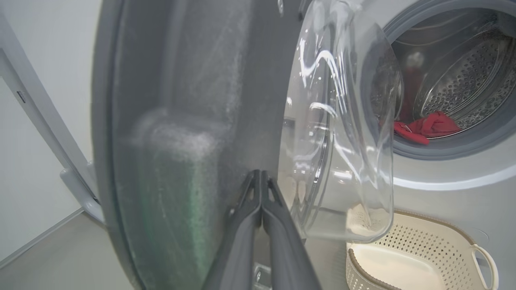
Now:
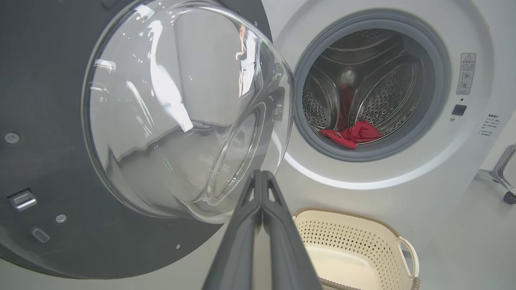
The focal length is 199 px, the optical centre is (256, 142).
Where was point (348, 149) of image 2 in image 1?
[418, 145]
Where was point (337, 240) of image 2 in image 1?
[397, 241]
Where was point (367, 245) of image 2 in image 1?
[432, 249]
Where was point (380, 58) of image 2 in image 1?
[458, 36]
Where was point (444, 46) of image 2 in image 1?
out of view
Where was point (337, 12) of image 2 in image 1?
out of view
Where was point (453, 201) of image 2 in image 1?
out of view
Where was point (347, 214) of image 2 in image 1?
[412, 215]
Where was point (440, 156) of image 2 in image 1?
out of view
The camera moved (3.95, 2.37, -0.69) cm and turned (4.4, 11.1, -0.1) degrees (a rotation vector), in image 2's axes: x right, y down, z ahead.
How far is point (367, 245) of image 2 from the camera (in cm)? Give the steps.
Match in image 1: (432, 249)
Lens distortion: too large to triangulate
Depth by eye ~ 52.3 cm
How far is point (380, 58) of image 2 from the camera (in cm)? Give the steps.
Match in image 1: (458, 36)
Lens distortion: too large to triangulate
Depth by eye ~ 60.2 cm
